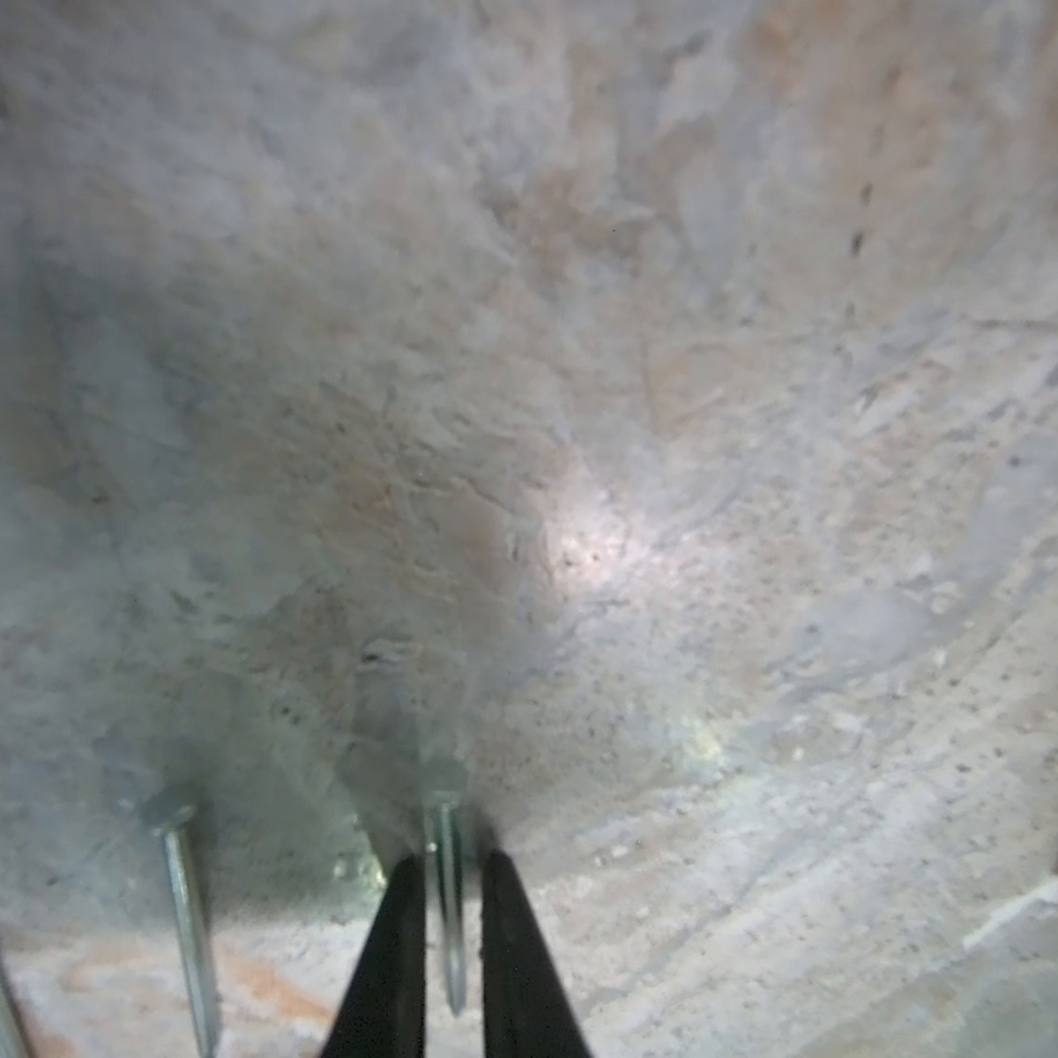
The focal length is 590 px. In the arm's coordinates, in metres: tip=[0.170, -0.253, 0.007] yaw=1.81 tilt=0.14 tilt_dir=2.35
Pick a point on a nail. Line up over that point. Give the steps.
Nail: pixel (171, 809)
Spot straight below the gripper: (451, 876)
Offset right in the picture ~ -0.040 m
Offset up in the picture ~ 0.018 m
Picture right, in the arm's axes = (cos(yaw), sin(yaw)) = (cos(1.81), sin(1.81)) = (-0.237, 0.972)
Picture up, in the arm's axes = (-sin(yaw), cos(yaw)) = (-0.972, -0.237)
Move = offset right * picture right + offset up * picture up = -0.040 * (-0.237, 0.972) + 0.018 * (-0.972, -0.237) = (-0.008, -0.043) m
Target = tip + move = (0.170, -0.253) + (-0.008, -0.043) = (0.162, -0.296) m
Distance to move = sqrt((-0.008)**2 + (-0.043)**2) = 0.044 m
Lined up to begin with (within 0.02 m)? 0.044 >= 0.02, so no
